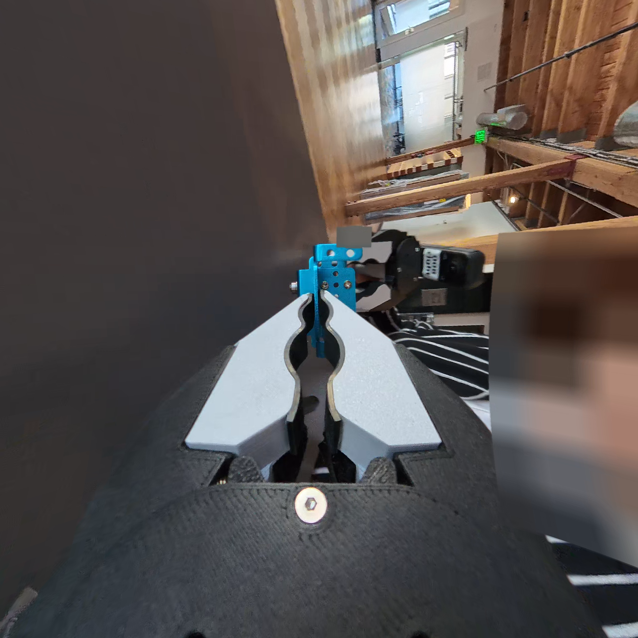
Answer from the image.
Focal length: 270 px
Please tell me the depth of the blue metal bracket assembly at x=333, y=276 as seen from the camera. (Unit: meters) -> 0.150 m
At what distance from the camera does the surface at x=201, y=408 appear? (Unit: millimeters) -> 73 mm
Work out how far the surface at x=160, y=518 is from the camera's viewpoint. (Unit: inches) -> 1.9 in
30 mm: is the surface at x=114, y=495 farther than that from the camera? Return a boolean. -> true
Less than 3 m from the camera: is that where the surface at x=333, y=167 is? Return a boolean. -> false
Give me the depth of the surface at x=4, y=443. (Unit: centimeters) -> 8.7 cm
